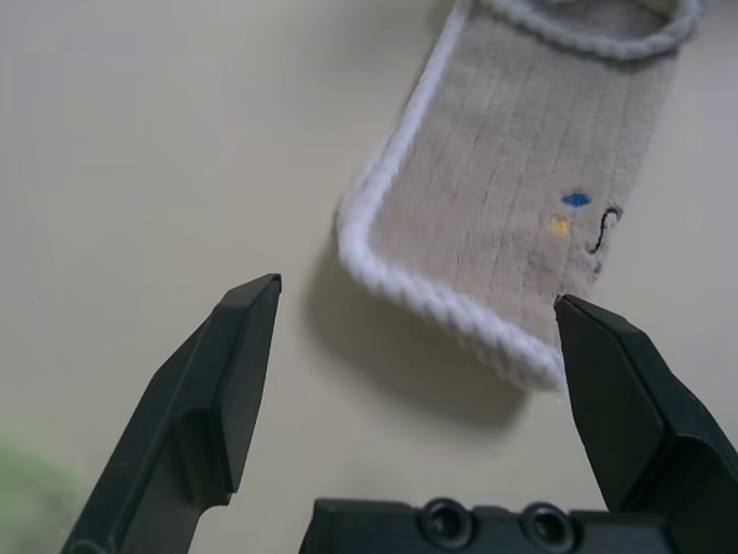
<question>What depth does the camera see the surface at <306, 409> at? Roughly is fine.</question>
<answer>20 cm.</answer>
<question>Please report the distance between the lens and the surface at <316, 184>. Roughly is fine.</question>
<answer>24 cm.</answer>
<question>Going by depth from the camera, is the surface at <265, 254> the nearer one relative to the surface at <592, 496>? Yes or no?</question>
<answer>No.</answer>
